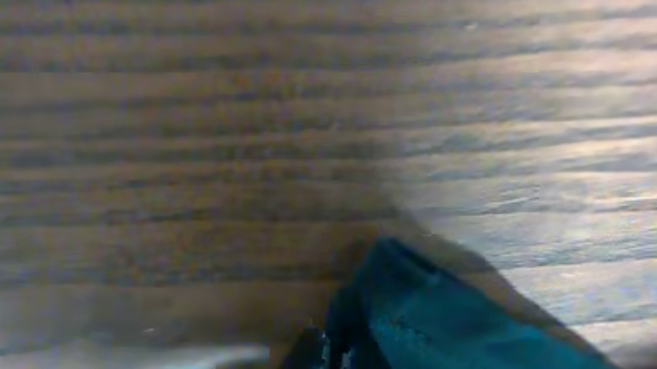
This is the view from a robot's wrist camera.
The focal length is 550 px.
Estimate how far from the lens point 637,14 is. Reply in plain English. The distance from the camera to point 637,14 is 104 mm.
Point 442,71 is how far from the camera? Reply in plain English. From the viewpoint of this photo, point 442,71 is 99 mm away.
Less than 200 mm between the lens and point 64,295? yes
Quick one: depth of point 101,154? Reply in plain English. Measured from the camera, point 101,154 is 92 mm away.
What distance is point 142,255 from the camera at? Reply in plain English. The photo places point 142,255 at a depth of 96 mm.
